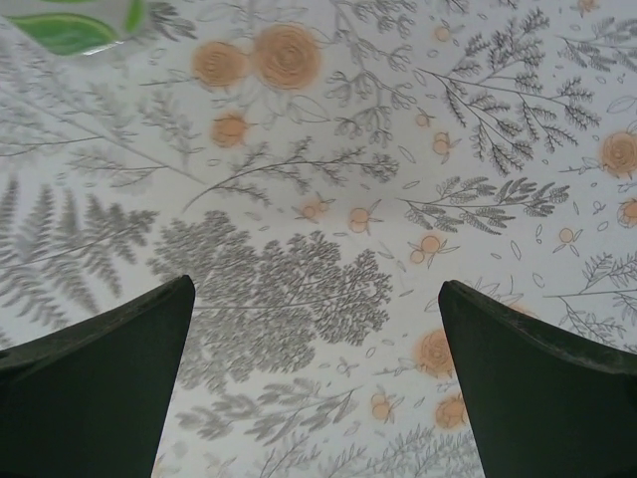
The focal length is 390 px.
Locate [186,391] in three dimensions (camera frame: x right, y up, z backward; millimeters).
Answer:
(-80, -92, -231)

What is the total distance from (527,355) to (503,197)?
0.590 feet

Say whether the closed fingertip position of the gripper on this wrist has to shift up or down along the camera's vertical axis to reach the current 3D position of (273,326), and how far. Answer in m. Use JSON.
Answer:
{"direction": "down", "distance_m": 0.034}

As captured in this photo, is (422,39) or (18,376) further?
(422,39)

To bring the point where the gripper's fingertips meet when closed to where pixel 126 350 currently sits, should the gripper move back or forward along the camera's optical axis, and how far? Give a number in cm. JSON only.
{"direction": "back", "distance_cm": 5.0}

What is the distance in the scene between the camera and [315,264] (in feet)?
0.78

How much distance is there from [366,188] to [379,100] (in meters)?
0.06

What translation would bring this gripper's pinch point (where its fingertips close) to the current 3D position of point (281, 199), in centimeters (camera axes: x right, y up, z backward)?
(-2.2, 4.2, -8.4)

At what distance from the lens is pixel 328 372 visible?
0.24 metres

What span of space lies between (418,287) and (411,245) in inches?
1.03

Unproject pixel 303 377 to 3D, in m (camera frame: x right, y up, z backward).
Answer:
(-0.011, -0.085, -0.237)

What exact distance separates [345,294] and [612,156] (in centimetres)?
19.5

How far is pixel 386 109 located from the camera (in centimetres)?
23.8

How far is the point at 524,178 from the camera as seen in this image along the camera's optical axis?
24.6 cm

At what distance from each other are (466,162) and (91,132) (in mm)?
224

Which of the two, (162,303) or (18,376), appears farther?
(162,303)

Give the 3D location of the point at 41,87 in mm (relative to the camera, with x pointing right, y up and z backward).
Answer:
(-159, 86, -221)

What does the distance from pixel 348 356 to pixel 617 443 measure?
18.3 centimetres

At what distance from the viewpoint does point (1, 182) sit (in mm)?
221

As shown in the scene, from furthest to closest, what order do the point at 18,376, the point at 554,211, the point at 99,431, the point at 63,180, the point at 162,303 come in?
the point at 554,211, the point at 63,180, the point at 162,303, the point at 99,431, the point at 18,376

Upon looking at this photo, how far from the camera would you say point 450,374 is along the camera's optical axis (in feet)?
0.80

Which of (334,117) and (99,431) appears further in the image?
(334,117)

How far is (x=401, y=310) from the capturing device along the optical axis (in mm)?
241

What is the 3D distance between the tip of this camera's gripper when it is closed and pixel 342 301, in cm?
9.2

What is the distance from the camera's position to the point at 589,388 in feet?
0.22

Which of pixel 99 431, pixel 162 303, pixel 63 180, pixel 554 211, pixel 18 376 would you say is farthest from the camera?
pixel 554 211

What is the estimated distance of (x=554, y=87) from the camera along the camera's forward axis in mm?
247
